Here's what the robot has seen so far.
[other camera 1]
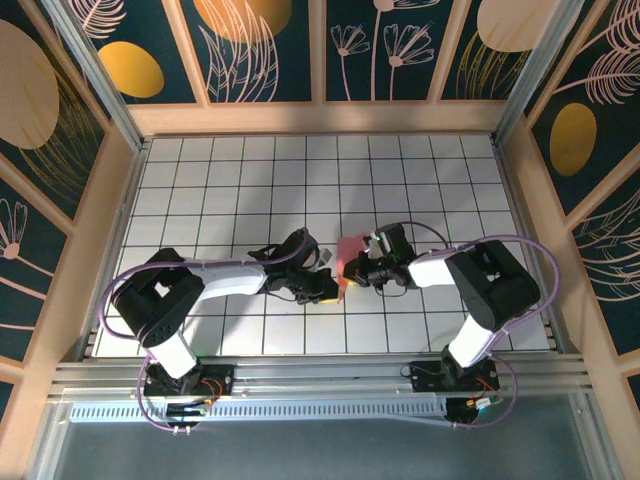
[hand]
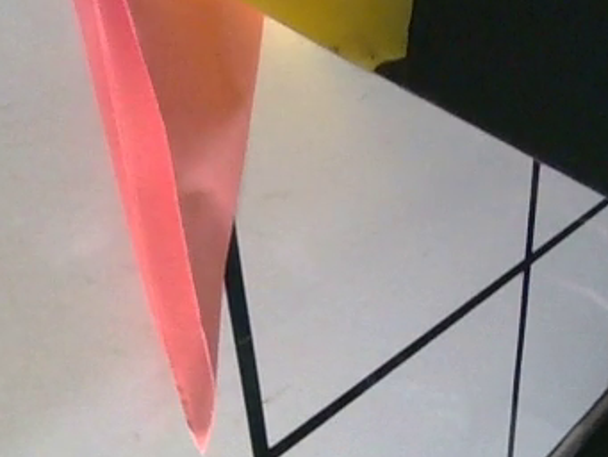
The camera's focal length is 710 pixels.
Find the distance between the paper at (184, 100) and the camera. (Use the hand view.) That's 99 mm.
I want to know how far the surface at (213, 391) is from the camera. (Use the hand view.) Approximately 123 mm.
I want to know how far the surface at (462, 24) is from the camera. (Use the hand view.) It's about 70 mm away.
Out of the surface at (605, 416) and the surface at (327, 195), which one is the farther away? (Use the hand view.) The surface at (605, 416) is the more distant one.
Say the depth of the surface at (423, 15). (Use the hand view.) Looks like 70 mm.
